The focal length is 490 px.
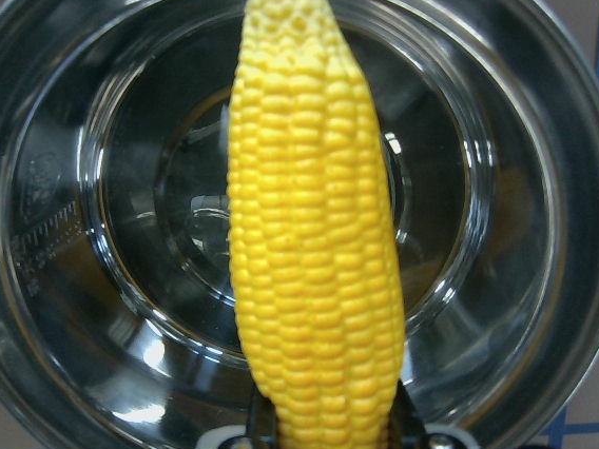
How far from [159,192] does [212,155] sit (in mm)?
35

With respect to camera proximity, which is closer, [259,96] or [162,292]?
[259,96]

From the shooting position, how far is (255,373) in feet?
0.45

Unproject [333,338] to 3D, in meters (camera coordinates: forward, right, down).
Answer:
(0.127, 0.009, 0.030)

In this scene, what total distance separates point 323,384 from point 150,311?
16.2cm

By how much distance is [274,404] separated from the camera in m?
0.13

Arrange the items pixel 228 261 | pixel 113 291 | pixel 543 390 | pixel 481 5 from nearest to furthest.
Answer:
pixel 481 5 < pixel 543 390 < pixel 113 291 < pixel 228 261

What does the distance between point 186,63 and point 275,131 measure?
133 millimetres

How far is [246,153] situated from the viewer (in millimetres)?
121

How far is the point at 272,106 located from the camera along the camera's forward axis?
0.12 meters

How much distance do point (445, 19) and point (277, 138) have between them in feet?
0.26

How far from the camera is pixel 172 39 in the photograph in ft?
0.72

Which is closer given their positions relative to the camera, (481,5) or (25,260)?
(481,5)

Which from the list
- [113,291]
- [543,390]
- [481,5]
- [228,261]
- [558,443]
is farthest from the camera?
[558,443]

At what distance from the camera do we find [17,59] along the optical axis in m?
0.15

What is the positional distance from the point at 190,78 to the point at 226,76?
17mm

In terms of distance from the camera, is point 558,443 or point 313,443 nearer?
point 313,443

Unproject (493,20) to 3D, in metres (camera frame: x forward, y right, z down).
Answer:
(0.148, 0.058, -0.061)

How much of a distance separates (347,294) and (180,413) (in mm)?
150

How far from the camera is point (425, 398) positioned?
8.82 inches

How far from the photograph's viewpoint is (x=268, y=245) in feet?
0.41

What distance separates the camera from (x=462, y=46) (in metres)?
0.16

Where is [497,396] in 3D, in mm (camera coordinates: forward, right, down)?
(200, 81, 70)
